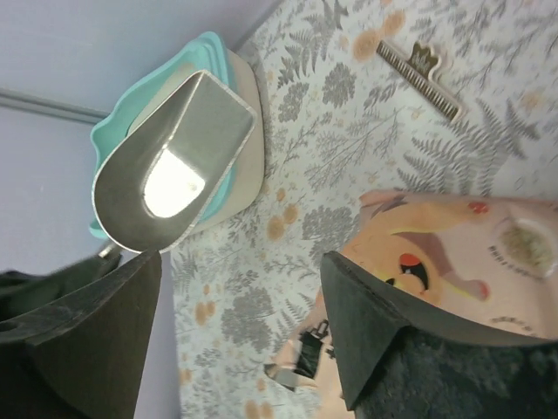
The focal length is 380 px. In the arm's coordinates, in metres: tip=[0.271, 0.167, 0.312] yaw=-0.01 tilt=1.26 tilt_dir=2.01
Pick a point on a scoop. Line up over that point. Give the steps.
Scoop: at (160, 175)
Spot straight below the gripper: (484, 265)
Gap right in the image ≈ -0.142 m
Gap up in the image ≈ 0.070 m
Image right, in the arm's axes = (cos(yaw), sin(yaw)) = (cos(-0.01), sin(-0.01)) = (1.000, -0.010)
Image up, in the arm's axes = (-sin(yaw), cos(yaw)) = (0.010, 1.000)
Move = gap right · image right + gap up · image up = -0.142 · (1.000, -0.010) + 0.070 · (0.010, 1.000) = (-0.141, 0.071) m
New position = tip + move = (0.271, 0.167) + (-0.141, 0.071) = (0.130, 0.238) m
Distance to move = √((-0.141)² + 0.071²) = 0.158 m
Lined up before moving (within 0.02 m)? 0.158 ≥ 0.02, so no
